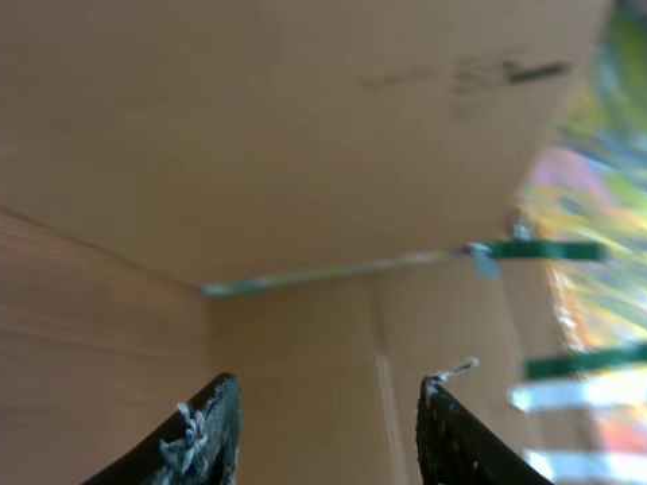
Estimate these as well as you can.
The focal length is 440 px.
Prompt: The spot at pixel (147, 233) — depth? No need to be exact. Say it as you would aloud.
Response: Twenty-nine inches

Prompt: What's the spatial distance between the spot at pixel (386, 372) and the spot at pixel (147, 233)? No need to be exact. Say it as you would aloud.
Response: Twenty-four inches

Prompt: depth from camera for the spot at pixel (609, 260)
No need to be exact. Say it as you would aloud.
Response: Forty inches

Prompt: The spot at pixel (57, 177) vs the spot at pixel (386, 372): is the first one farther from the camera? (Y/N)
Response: N

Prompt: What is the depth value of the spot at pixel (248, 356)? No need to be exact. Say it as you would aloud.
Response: Forty-three inches

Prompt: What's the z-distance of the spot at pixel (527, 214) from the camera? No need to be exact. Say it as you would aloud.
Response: Forty-three inches

